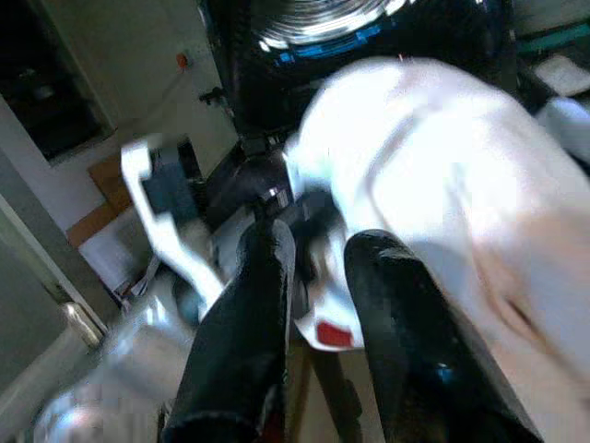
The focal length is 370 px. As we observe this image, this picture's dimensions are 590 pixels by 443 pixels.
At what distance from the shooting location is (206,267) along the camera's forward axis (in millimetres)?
186

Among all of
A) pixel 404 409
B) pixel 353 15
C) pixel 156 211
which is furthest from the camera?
pixel 353 15

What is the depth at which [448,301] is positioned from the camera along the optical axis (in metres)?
0.07

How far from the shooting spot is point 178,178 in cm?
18.4

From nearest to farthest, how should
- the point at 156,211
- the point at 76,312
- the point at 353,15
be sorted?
the point at 156,211 < the point at 76,312 < the point at 353,15

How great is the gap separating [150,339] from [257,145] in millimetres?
560

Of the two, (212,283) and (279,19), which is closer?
(212,283)

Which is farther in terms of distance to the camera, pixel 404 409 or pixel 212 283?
pixel 212 283

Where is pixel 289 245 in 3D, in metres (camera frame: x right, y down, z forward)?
(-0.001, 0.007, 0.095)

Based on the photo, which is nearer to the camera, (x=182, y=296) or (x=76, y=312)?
(x=182, y=296)

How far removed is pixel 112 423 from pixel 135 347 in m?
0.04

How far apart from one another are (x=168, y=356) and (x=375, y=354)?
159 millimetres

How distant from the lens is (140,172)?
18.1cm

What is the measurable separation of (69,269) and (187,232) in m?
0.33

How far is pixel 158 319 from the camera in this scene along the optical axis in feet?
0.64

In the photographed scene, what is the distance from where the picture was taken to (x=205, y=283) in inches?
7.62

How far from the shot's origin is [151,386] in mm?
199

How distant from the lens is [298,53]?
624mm

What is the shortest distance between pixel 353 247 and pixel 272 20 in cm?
60.5

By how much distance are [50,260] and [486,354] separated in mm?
458

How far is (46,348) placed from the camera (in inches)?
17.09

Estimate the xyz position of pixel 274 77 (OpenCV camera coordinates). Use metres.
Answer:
(-0.034, -0.244, 0.651)

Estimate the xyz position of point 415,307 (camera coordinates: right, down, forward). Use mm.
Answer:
(21, 16, 65)
